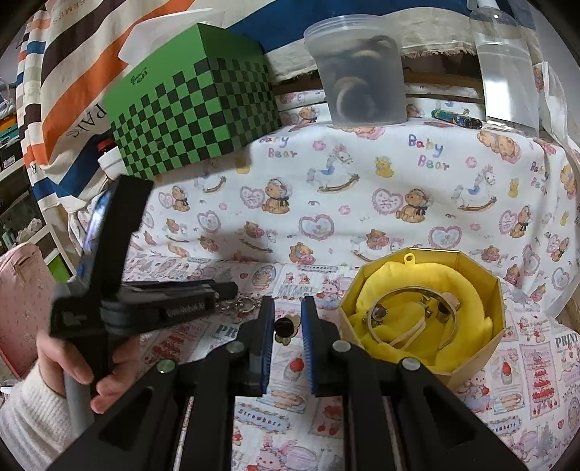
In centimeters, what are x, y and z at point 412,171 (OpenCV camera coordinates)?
(9.9, -5.2, 16.1)

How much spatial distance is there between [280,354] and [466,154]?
0.221 meters

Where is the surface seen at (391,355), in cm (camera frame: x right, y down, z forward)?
(5.8, 6.7, 10.7)

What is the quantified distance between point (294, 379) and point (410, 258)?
14.1cm

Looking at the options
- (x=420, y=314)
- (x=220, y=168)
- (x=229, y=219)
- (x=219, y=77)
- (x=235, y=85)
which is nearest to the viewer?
(x=420, y=314)

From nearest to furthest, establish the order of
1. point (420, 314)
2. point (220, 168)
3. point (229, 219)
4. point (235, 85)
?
point (420, 314) < point (235, 85) < point (220, 168) < point (229, 219)

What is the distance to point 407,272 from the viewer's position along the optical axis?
0.176 metres

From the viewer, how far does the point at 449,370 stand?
0.282ft

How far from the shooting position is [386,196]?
189 millimetres

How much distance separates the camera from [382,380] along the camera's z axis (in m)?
0.064

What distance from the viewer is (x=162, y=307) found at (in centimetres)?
11.5

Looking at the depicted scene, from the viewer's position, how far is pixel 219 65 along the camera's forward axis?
6.03 inches

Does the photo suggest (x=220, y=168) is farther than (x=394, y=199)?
Yes

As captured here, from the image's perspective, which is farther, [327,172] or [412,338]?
[327,172]

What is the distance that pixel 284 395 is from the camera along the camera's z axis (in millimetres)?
132

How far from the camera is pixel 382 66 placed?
143 mm

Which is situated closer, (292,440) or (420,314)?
(292,440)

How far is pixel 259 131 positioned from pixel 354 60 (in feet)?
0.408

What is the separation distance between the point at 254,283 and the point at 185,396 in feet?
0.619

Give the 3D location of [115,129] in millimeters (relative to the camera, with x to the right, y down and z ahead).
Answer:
(-219, -136, 201)

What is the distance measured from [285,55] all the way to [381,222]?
23.0cm

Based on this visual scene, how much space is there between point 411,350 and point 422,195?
0.413ft

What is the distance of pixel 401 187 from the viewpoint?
0.175 meters
